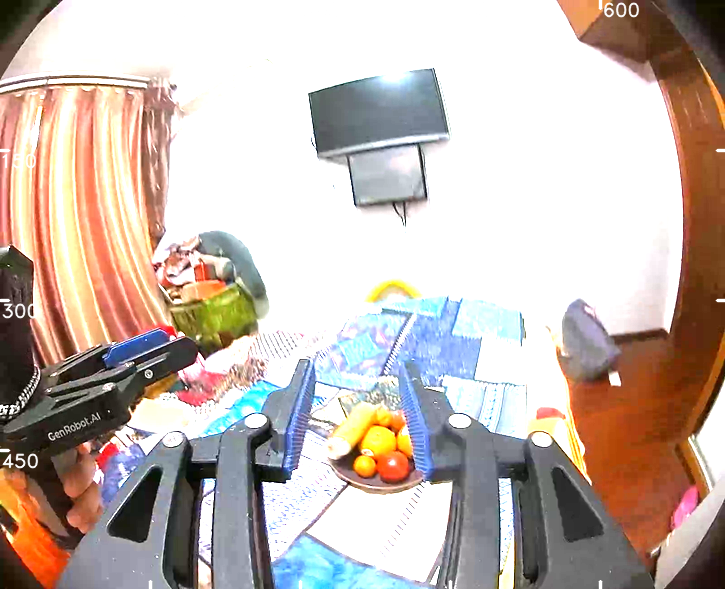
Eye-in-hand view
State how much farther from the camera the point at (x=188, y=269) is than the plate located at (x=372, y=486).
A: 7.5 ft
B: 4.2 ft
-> B
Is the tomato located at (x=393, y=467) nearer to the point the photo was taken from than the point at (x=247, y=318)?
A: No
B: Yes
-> B
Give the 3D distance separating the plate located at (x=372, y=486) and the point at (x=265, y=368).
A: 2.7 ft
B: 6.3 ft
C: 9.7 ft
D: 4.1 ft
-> A
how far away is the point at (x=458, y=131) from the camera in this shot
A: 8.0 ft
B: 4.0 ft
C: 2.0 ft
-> B
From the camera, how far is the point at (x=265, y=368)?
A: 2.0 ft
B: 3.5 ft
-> B
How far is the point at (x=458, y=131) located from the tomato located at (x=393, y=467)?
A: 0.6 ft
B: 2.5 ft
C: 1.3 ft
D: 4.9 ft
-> D
